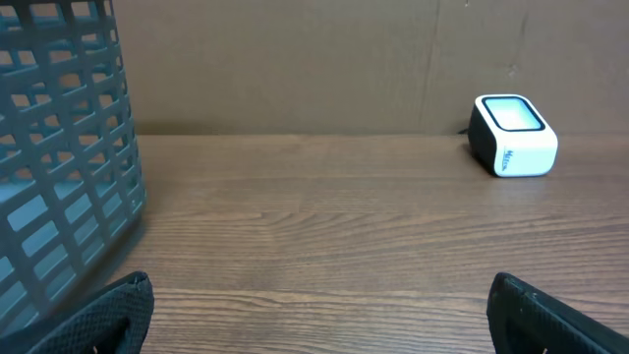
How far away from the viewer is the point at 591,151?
1.733 ft

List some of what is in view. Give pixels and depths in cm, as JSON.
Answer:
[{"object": "large grey plastic basket", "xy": [60, 167], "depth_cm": 23.4}, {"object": "scanner", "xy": [510, 136], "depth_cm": 44.5}]

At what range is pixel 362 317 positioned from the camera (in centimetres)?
27.4

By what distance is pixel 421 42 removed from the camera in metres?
0.535

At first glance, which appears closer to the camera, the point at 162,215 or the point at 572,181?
the point at 162,215

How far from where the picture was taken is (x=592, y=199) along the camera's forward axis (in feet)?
1.356

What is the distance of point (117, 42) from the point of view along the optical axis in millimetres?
285

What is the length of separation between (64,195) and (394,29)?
1.650 feet

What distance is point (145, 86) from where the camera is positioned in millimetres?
599

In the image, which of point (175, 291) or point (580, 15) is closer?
point (175, 291)

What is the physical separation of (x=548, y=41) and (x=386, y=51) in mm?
268

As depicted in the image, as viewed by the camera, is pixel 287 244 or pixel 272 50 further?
pixel 272 50

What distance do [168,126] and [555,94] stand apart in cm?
73.2

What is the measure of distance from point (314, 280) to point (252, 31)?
16.95 inches

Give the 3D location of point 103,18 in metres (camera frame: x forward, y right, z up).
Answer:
(0.266, -0.179, 0.134)

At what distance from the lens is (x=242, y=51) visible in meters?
0.558

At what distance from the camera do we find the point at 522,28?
517 mm

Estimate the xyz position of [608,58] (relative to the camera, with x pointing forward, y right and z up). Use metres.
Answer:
(0.535, 0.496, 0.202)
